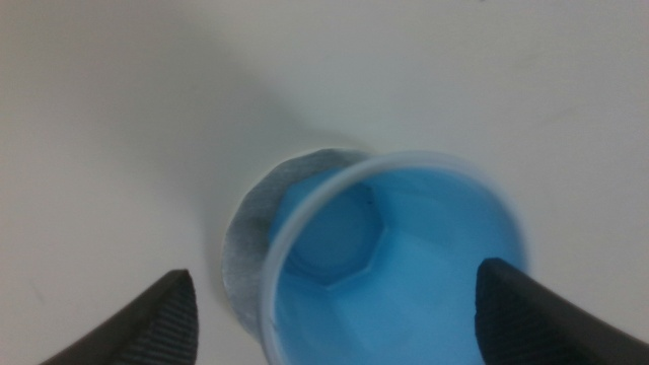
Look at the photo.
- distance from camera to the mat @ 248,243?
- Roughly 18.6 cm from the viewpoint.
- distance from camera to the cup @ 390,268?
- Roughly 20.4 cm from the viewpoint.
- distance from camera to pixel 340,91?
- Roughly 19.7 cm from the viewpoint.
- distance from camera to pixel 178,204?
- Roughly 18.1 cm from the viewpoint.
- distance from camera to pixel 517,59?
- Roughly 21.5 cm from the viewpoint.
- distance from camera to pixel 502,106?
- Roughly 21.5 cm from the viewpoint.
